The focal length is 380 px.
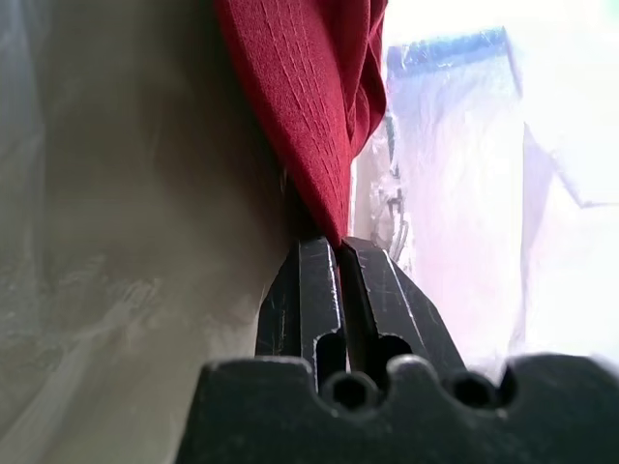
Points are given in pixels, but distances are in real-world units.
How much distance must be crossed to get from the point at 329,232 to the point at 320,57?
6.0cm

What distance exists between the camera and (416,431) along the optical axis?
0.159 feet

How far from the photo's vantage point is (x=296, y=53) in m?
0.102

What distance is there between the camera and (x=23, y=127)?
0.075m

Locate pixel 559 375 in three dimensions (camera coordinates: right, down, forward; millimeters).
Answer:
(36, 20, 53)

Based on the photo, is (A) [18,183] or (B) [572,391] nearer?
(B) [572,391]

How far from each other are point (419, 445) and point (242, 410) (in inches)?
0.91

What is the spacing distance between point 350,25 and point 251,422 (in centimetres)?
14.2

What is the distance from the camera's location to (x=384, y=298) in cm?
7.0

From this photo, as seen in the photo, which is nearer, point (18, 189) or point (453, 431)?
point (453, 431)

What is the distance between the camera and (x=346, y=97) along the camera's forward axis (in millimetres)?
148

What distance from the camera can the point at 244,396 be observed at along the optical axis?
0.054 meters

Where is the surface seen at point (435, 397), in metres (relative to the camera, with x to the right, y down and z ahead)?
(0.018, 0.023, 0.053)

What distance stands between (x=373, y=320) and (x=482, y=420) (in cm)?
2.2

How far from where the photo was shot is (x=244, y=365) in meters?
0.060

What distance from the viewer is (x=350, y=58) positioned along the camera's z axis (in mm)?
146

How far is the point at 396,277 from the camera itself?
0.076 meters

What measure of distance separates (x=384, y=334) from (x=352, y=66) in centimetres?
11.6

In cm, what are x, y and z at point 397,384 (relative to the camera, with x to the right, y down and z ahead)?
(1.4, 2.3, 5.6)

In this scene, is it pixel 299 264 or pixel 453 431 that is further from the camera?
pixel 299 264

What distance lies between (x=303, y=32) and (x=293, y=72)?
0.021 m
